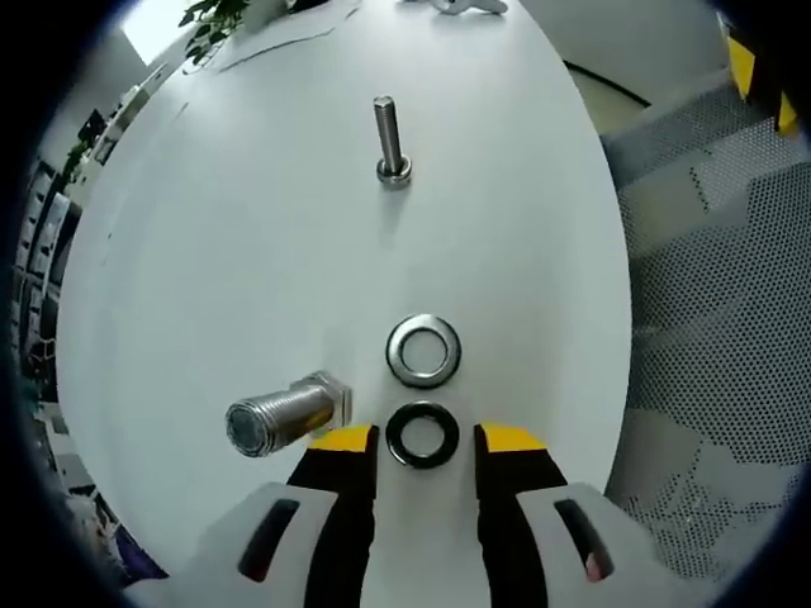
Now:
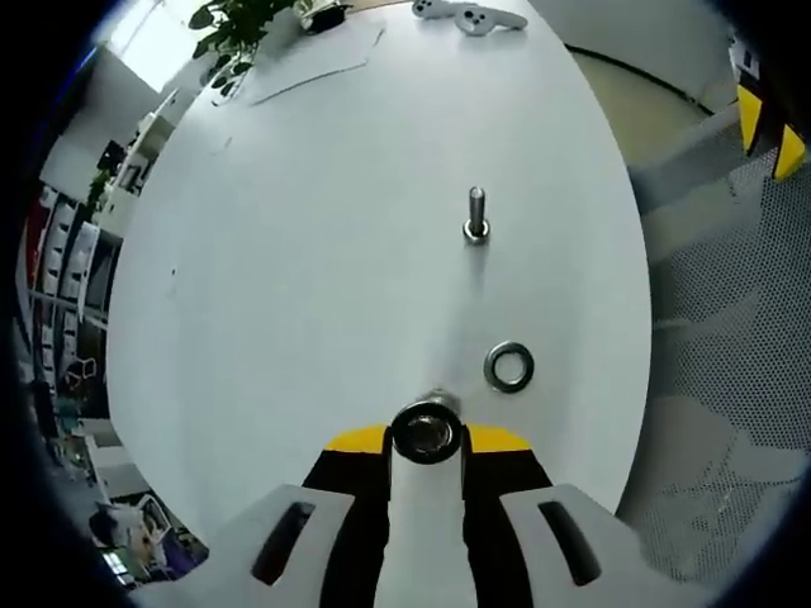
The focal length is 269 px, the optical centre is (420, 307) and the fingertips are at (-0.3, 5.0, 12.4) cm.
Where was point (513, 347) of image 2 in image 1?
[430, 326]
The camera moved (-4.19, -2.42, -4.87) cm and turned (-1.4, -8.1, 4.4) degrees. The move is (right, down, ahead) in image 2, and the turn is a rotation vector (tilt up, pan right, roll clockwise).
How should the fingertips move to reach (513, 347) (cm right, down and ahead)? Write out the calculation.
In image 1: (430, 326)
Lens distortion: too large to triangulate
Depth ≈ 18.7 cm
Right of the camera ≈ 6.8 cm
Down from the camera ≈ 3.0 cm
From the fingertips = (right, down, depth) − fingertips = (6.8, 3.0, 18.7) − (-0.3, 5.0, 12.4) = (7.1, -2.0, 6.3) cm
Would the fingertips close on that exact spot? no
